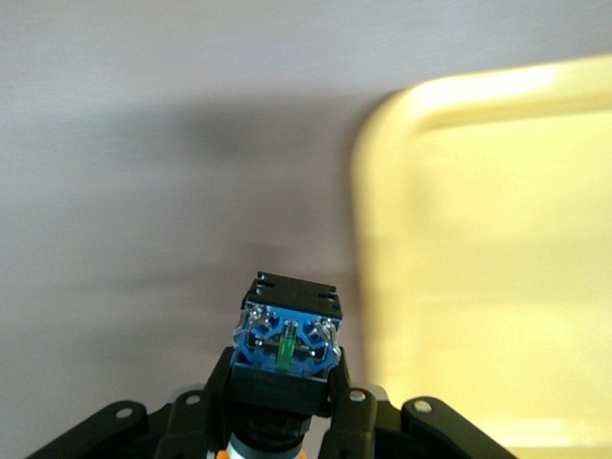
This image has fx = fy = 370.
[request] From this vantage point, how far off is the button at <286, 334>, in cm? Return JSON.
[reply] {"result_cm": 12.5}
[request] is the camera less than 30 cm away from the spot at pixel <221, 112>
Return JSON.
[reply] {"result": true}
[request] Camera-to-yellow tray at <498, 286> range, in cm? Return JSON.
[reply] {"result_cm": 21.1}
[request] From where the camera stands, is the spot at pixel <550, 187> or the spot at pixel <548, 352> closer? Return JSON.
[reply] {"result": "spot at pixel <550, 187>"}
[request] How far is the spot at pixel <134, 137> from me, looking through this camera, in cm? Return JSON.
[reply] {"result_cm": 19.6}
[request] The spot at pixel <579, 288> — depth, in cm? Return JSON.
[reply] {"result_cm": 20.8}
